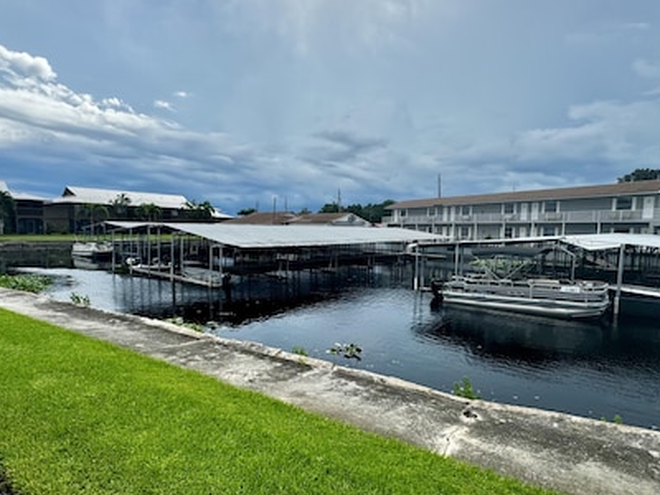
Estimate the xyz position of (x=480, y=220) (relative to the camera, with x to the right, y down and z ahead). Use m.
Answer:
(16.52, -2.80, 53.70)

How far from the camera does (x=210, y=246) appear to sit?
1081 inches

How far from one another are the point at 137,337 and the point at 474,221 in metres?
48.9

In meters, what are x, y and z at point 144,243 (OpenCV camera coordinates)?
(-15.03, -0.22, 38.06)

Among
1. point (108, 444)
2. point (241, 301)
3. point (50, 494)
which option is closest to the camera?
point (50, 494)

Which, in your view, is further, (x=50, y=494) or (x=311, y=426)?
(x=311, y=426)

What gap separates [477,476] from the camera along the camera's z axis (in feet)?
13.7

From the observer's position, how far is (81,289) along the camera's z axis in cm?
2474

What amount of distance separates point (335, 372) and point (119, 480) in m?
4.36

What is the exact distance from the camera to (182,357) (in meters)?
8.35

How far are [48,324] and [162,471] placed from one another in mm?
8275

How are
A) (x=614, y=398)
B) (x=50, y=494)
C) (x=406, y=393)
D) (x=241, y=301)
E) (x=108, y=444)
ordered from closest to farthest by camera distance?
(x=50, y=494) → (x=108, y=444) → (x=406, y=393) → (x=614, y=398) → (x=241, y=301)

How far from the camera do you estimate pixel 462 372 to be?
41.5ft

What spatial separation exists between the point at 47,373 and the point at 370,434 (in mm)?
4658

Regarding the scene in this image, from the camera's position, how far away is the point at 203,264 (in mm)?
30161

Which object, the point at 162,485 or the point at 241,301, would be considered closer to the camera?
the point at 162,485

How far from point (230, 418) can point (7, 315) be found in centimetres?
877

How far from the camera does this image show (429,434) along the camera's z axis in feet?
17.3

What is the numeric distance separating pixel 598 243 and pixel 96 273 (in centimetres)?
3035

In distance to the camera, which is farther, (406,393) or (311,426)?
(406,393)

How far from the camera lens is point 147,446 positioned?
4.33m

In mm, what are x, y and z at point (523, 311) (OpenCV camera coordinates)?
(8419, 2849, 21127)

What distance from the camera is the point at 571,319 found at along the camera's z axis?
66.4 feet
